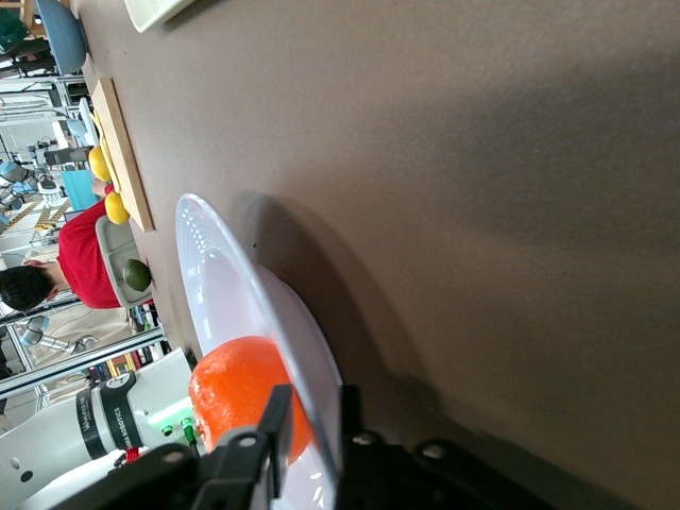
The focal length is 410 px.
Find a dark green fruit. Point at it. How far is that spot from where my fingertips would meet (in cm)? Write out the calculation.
Where the fingertips would meet: at (315, 406), depth ≈ 16.4 cm
Dark green fruit: at (135, 271), depth ≈ 106.9 cm
Forward = object depth - fingertip depth = 106.9 - 16.4 = 90.5 cm
Right of the fingertips ≈ -53.0 cm
Down from the fingertips ≈ -2.1 cm
Total distance = √(forward² + right² + down²) = √(90.5² + (-53.0)² + (-2.1)²) = 104.9 cm
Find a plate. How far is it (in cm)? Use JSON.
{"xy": [237, 300], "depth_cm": 26.5}
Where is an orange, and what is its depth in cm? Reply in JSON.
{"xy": [232, 381], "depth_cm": 17.9}
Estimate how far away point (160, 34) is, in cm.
30.2
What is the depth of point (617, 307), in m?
0.08
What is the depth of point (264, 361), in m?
0.18
